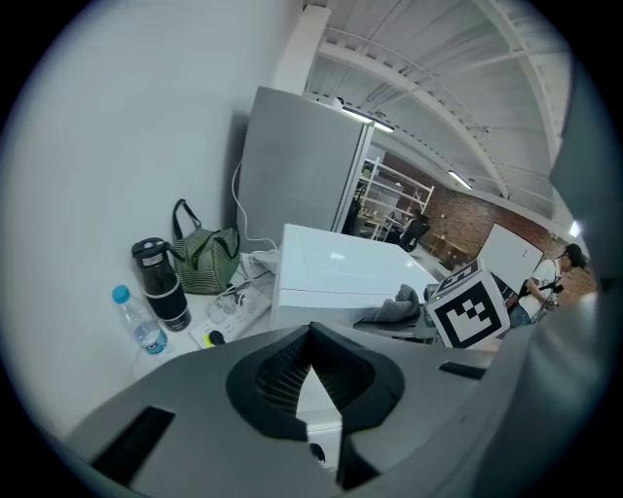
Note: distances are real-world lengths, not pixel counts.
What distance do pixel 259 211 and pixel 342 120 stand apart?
0.583 meters

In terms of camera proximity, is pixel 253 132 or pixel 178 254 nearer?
pixel 178 254

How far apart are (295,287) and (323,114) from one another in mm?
731

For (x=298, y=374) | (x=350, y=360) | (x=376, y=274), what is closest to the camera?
(x=350, y=360)

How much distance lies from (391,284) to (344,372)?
243 mm

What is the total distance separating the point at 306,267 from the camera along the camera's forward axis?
0.252 metres

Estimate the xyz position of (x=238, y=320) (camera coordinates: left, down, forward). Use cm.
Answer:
(19.3, 20.0, 34.1)

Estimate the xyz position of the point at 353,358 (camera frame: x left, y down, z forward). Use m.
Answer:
(-0.021, 0.056, 0.060)

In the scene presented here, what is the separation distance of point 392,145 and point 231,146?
141.89 inches

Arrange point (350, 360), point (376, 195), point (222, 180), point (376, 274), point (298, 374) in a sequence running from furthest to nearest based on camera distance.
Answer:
1. point (376, 195)
2. point (222, 180)
3. point (376, 274)
4. point (298, 374)
5. point (350, 360)

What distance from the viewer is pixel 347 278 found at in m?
0.251

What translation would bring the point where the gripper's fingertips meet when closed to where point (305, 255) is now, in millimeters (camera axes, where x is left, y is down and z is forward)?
(21, -34, 176)

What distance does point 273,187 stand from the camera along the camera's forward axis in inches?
24.65

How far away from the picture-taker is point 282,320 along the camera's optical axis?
190 mm

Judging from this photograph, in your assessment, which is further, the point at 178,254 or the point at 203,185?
the point at 203,185

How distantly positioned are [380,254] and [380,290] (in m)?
0.159

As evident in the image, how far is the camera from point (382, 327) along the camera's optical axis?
17.5 centimetres

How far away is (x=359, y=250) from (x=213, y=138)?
0.622 meters

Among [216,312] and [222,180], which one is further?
[222,180]

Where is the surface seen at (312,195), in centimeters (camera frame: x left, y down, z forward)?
(-0.5, -24.1, 67.9)

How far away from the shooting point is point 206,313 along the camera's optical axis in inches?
13.06

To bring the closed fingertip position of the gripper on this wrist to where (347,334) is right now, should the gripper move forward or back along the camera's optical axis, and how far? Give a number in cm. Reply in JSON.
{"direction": "back", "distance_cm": 2.8}

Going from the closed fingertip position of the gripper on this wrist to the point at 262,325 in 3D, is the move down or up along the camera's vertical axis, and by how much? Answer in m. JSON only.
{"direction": "down", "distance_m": 0.163}

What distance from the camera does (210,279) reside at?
37.2cm

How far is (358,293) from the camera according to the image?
22.4cm

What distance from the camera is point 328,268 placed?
0.866 ft

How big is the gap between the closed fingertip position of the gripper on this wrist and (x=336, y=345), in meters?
0.038
